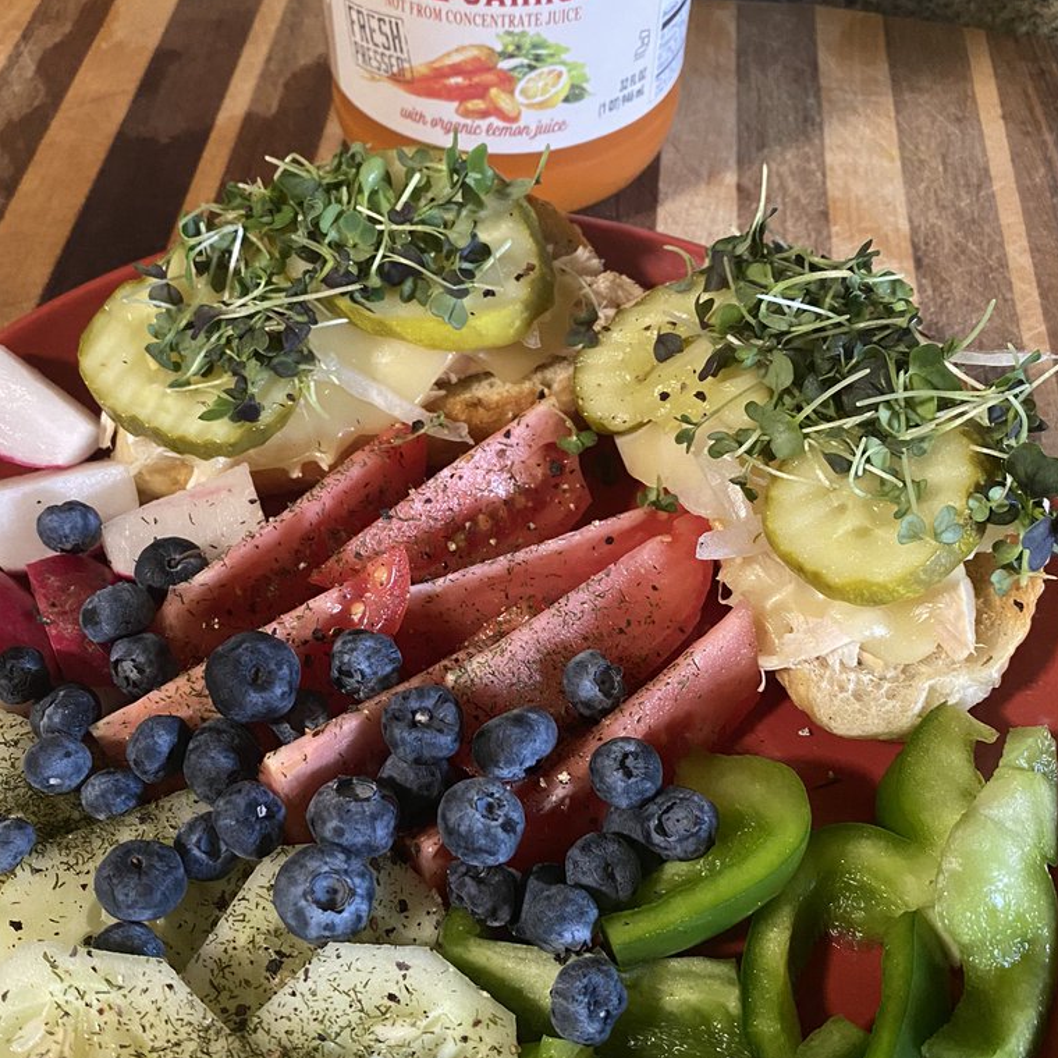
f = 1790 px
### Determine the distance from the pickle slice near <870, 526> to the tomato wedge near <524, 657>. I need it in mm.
Roughly 65 millimetres

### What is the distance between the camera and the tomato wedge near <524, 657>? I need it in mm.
Roughly 324 millimetres

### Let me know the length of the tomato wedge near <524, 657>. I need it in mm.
Roughly 90 millimetres

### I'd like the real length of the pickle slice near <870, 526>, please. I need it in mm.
Roughly 35 millimetres

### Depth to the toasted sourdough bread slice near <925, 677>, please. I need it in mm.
Roughly 325 millimetres

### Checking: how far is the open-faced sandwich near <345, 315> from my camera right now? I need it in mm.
Roughly 354 millimetres

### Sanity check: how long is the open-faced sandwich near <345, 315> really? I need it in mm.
Roughly 103 millimetres

